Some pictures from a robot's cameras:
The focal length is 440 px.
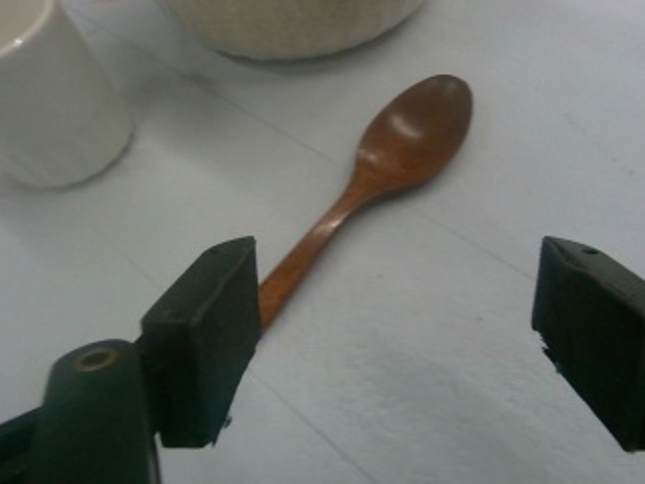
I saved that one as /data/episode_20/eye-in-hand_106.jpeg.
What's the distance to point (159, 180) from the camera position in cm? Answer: 21.4 centimetres
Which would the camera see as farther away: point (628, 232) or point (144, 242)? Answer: Point (144, 242)
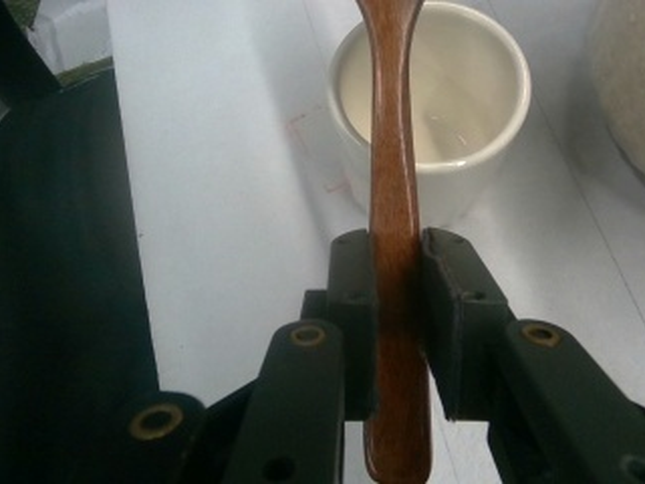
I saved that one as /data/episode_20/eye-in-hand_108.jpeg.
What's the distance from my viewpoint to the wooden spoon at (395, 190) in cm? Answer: 9.3 centimetres
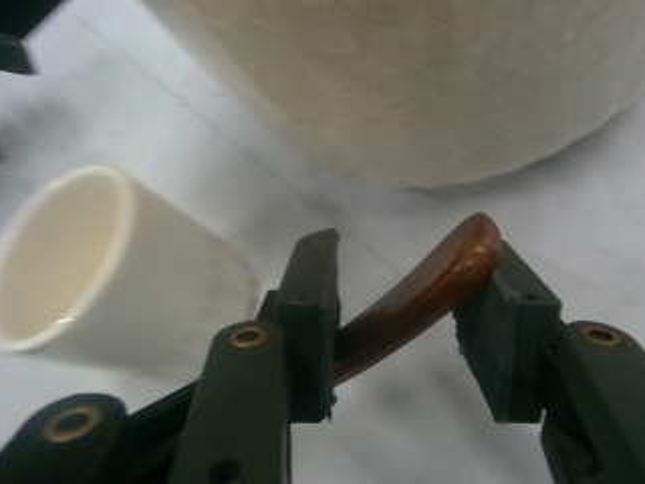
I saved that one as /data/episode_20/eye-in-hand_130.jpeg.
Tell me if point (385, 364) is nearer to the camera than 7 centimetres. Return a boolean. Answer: False
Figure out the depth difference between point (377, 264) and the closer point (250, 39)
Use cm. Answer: 6.6 centimetres
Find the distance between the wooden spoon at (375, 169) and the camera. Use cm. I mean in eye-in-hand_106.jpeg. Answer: 18.7 centimetres
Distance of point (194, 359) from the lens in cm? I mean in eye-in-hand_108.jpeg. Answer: 19.3 centimetres
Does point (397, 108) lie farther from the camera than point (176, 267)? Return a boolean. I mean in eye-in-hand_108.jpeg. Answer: False
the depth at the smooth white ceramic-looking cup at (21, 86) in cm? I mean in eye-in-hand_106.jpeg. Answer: 17.1 centimetres
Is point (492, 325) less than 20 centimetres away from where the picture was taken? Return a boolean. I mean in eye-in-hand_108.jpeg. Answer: True
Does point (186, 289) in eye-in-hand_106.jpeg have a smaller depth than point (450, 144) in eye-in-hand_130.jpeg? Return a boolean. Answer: True
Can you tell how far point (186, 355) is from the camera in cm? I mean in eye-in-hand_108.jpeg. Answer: 19.4 centimetres
